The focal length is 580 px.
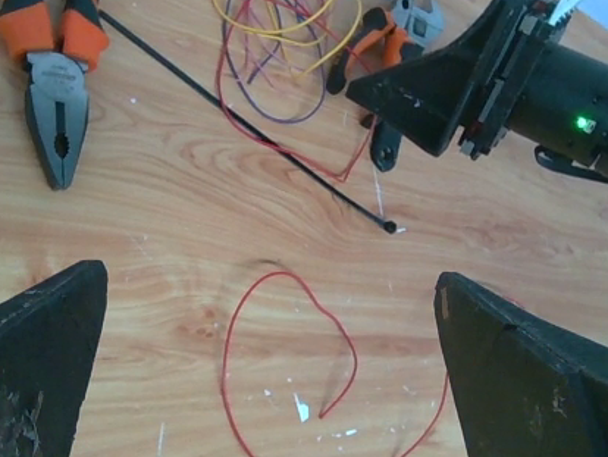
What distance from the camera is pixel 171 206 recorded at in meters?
0.319

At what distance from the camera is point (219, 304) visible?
0.327 metres

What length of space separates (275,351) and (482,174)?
11.17 inches

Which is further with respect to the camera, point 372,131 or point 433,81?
point 372,131

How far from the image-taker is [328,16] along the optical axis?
436 millimetres

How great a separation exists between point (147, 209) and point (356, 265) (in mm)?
158

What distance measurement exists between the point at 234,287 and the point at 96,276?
0.643 ft

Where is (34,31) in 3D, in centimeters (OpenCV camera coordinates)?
(-13.1, -9.6, 26.7)

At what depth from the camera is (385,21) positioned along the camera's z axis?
0.444 meters

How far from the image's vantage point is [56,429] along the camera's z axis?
11.7 centimetres

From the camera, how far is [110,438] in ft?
0.900

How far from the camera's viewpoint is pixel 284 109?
0.388m

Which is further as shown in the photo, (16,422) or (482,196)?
(482,196)

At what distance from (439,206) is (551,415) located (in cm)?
39.7

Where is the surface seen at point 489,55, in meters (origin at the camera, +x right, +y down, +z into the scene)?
(0.098, -0.092, 0.305)

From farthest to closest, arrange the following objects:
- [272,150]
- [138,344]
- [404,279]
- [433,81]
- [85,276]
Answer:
[404,279], [272,150], [433,81], [138,344], [85,276]

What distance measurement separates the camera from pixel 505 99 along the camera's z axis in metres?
0.313

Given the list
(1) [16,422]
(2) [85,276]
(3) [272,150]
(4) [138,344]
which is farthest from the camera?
(3) [272,150]

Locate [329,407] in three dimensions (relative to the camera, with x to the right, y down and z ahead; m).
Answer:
(0.016, 0.111, 0.363)

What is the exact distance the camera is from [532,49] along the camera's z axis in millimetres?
298

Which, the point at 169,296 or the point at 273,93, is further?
the point at 273,93

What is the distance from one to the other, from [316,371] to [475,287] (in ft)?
0.809

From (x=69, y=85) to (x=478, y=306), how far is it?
23.5 cm
